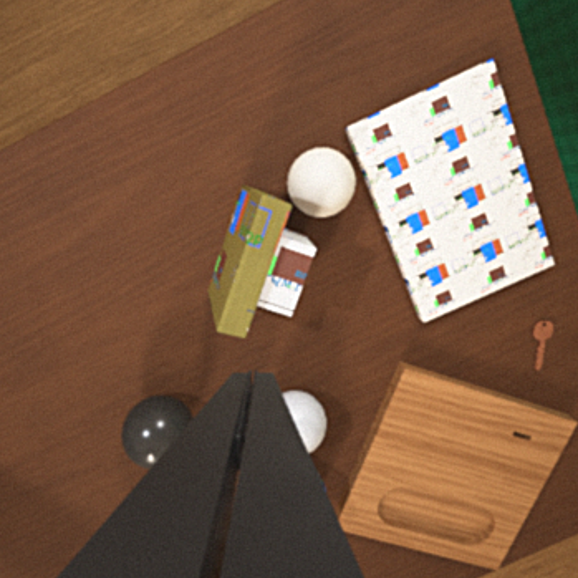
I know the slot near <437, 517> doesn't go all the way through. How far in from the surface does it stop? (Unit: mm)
8
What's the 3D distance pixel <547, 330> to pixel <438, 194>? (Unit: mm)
186
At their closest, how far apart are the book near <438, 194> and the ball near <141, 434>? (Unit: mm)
238
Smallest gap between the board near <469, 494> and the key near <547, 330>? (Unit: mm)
36
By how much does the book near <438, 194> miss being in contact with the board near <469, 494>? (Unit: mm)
48
